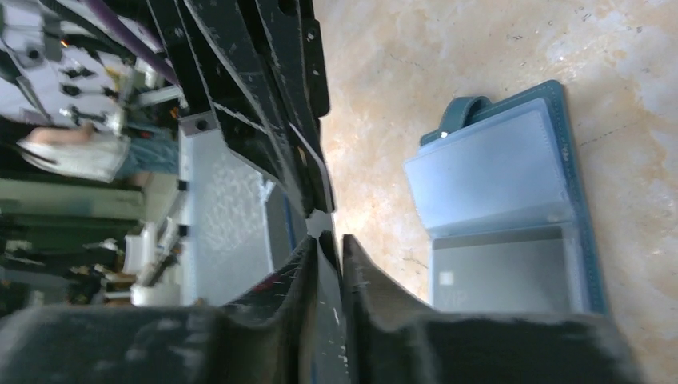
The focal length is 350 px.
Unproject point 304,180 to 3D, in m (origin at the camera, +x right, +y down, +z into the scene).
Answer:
(-0.012, -0.005, 0.123)

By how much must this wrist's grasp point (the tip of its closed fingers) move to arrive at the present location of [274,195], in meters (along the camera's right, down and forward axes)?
(-0.084, -0.019, 0.320)

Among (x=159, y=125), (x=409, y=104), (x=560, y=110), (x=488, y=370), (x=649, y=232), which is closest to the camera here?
(x=488, y=370)

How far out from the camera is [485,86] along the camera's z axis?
0.780ft

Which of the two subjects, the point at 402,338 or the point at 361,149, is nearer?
the point at 402,338

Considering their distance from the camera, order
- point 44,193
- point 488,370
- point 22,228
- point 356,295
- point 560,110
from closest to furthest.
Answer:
point 488,370, point 356,295, point 560,110, point 22,228, point 44,193

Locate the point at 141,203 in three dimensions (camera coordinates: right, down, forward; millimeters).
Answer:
(-3137, 145, 5435)

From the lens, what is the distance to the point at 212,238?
0.666 m

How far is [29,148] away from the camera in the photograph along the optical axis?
2.412 meters

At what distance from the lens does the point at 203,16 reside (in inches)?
4.92

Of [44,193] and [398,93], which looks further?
[44,193]

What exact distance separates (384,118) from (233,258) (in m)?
0.374

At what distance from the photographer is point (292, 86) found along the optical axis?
0.418ft

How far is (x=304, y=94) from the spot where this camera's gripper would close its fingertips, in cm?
6.2

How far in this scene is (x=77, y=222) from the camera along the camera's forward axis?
190.63 inches

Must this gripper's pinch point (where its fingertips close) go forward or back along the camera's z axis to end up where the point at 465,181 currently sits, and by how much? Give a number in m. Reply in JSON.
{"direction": "forward", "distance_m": 0.074}

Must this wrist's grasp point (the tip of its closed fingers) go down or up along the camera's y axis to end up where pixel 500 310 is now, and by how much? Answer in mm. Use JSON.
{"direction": "down", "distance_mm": 47}

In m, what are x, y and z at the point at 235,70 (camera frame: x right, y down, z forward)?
(-0.038, -0.046, 0.126)

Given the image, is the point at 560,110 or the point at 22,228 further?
the point at 22,228

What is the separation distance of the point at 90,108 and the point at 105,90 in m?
0.198

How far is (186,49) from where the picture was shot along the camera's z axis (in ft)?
0.523

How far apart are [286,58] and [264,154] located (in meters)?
0.047

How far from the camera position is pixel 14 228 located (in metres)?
4.425

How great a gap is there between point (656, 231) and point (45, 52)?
109.2cm

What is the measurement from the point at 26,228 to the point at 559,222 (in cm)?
605.9

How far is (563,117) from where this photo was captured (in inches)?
7.53

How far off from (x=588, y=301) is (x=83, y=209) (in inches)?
240.60
